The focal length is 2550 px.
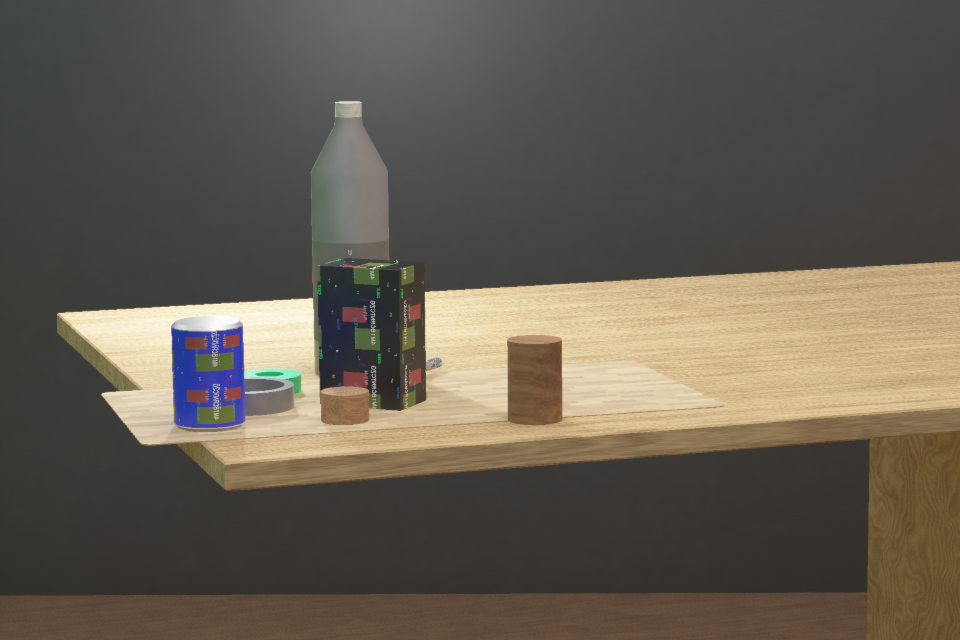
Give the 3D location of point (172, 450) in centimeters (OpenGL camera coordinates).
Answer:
(-61.9, -26.3, -514.5)

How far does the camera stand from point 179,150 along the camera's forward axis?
5.05m

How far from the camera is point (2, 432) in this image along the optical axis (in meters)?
5.14

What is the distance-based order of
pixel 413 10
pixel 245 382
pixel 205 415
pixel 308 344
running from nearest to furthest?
pixel 205 415 → pixel 245 382 → pixel 308 344 → pixel 413 10

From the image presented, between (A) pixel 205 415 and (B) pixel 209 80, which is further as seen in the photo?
(B) pixel 209 80

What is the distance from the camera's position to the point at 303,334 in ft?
10.57

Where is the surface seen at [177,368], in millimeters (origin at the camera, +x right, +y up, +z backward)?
(-310, -50, -2615)

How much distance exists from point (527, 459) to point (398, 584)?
2643mm

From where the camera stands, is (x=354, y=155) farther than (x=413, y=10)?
No

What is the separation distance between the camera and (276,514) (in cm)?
516.2

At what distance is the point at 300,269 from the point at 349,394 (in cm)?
245.4

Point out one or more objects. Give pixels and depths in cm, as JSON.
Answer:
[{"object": "box", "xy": [373, 329], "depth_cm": 271.6}, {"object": "cylinder", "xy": [534, 379], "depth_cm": 262.9}]

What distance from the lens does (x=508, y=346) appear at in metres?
2.64

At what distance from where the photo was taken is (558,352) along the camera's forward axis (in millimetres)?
2639

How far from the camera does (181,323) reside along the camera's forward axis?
2616mm

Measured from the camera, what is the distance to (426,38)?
5005 mm

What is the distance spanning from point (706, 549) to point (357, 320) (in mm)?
2547

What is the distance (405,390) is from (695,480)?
247.7cm
